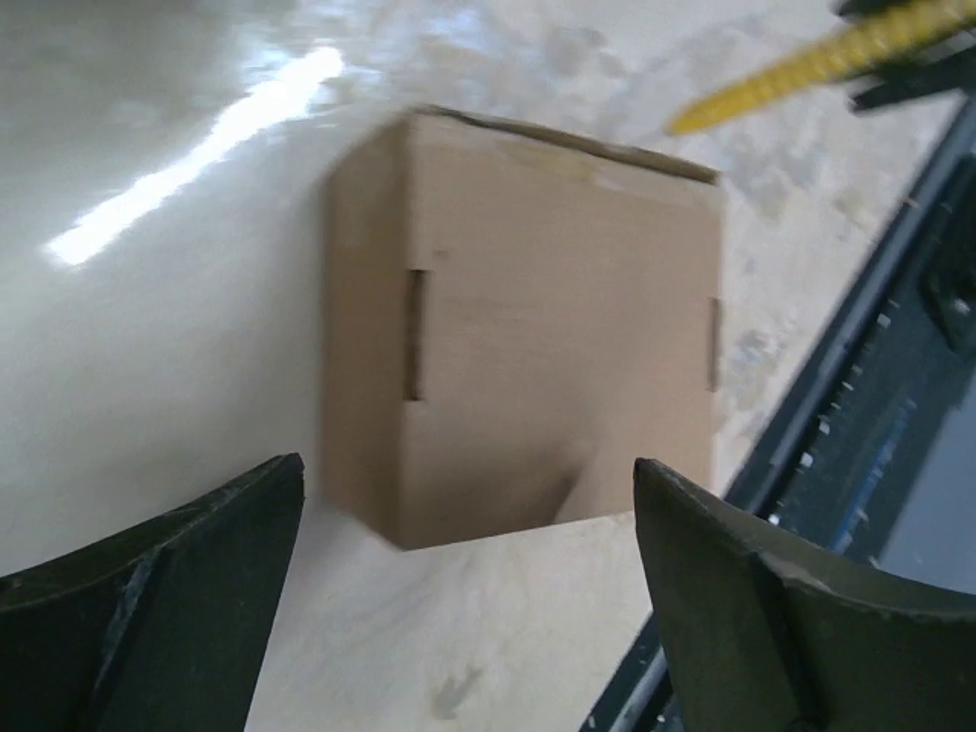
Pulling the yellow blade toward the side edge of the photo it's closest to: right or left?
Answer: right
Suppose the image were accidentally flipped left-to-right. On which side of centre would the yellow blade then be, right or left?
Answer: left
